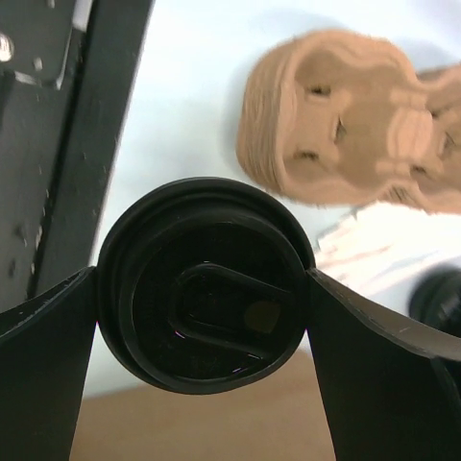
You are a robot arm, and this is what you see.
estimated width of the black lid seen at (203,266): 3 in
